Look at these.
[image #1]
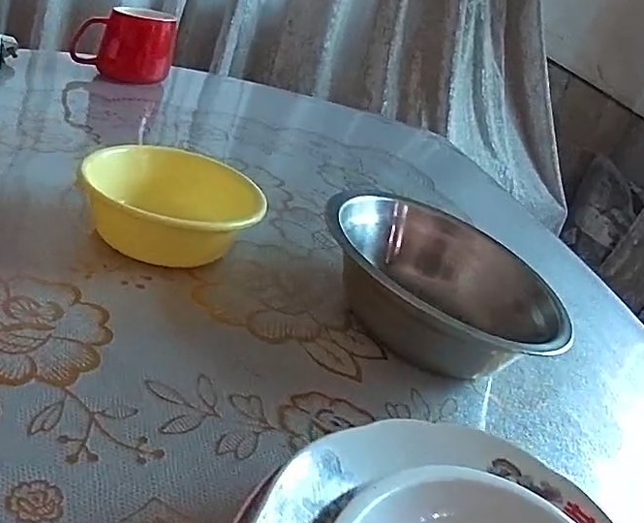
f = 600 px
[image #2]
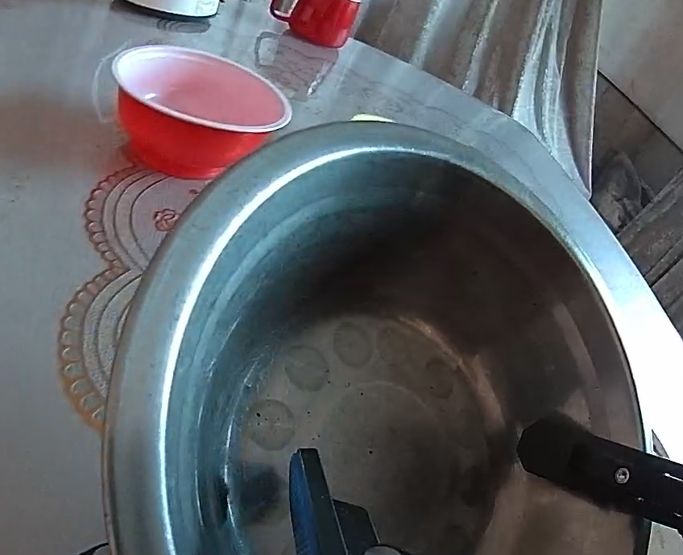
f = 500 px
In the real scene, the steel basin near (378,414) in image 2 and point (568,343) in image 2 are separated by 77 mm, point to point.
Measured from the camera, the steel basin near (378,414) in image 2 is 155 mm away.
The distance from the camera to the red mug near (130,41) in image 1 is 633 mm.
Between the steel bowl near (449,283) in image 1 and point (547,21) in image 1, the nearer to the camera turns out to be the steel bowl near (449,283) in image 1.
